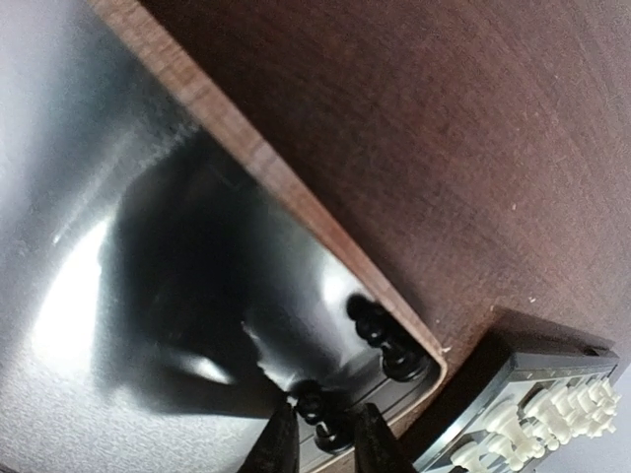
Operator: point [535, 282] or point [373, 173] nearer to camera
Reply in plain English.
Robot: The closer one is point [373, 173].
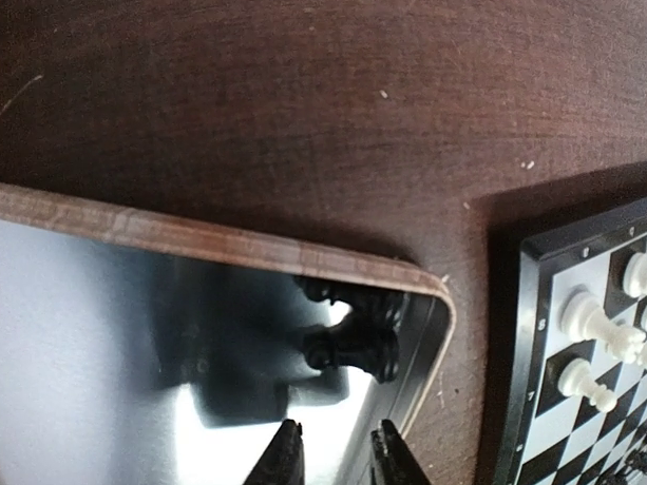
Operator: point [336, 416] or point [291, 156] nearer to camera
Reply in plain English.
Robot: The closer one is point [291, 156].
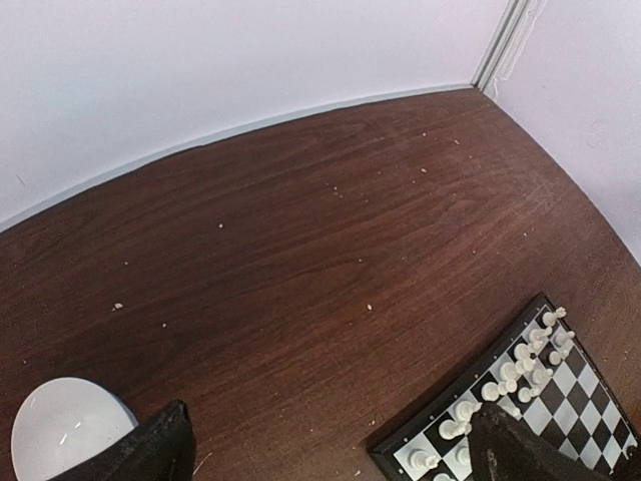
Operator: point [584, 175] or point [154, 433] nearer to camera
Reply in plain English.
Robot: The closer one is point [154, 433].
